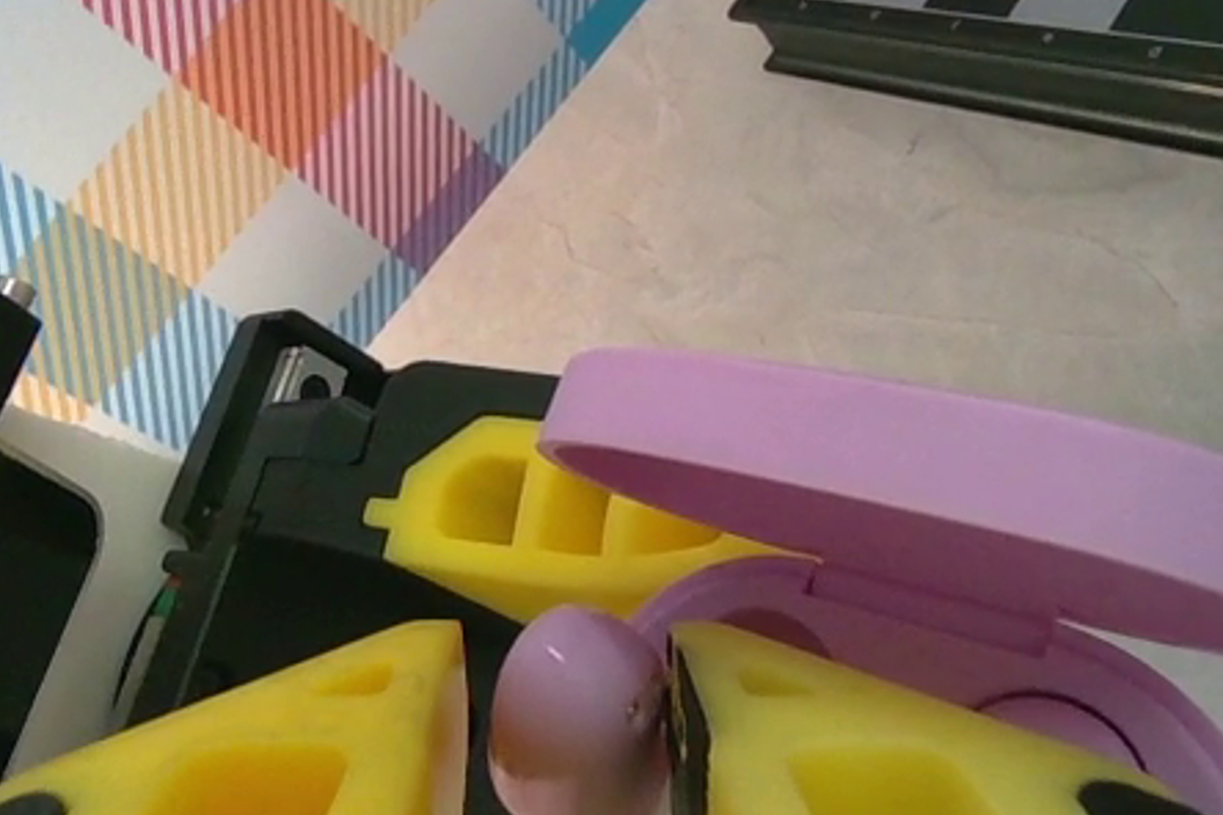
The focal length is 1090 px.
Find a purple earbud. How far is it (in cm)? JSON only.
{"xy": [577, 761], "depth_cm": 8.6}
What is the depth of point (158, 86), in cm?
56.4
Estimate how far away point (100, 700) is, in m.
0.132
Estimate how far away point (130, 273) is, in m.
0.592
